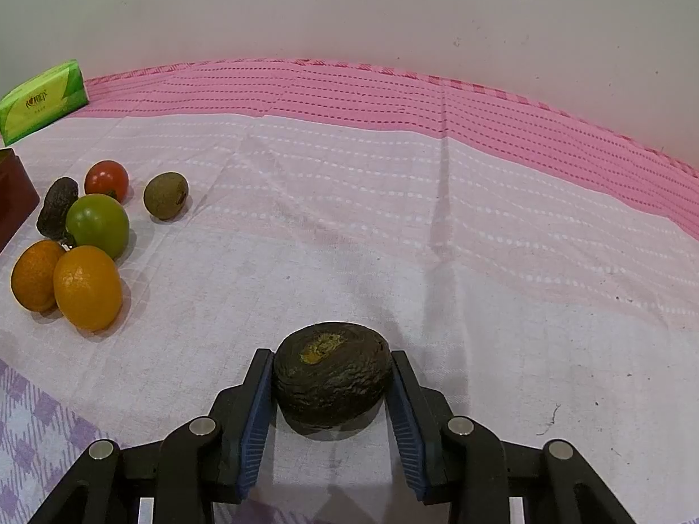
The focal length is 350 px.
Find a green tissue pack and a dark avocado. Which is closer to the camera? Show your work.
Green tissue pack: at (56, 92), depth ≈ 28.9 cm
Dark avocado: at (332, 370), depth ≈ 10.0 cm
Comparison: 10.0 < 28.9
Answer: dark avocado
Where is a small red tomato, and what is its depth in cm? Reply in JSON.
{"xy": [106, 177], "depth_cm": 17.4}
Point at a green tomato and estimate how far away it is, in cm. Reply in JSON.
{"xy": [97, 220], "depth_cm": 14.1}
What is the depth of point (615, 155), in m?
0.251
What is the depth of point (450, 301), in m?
0.143
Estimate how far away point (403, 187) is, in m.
0.195
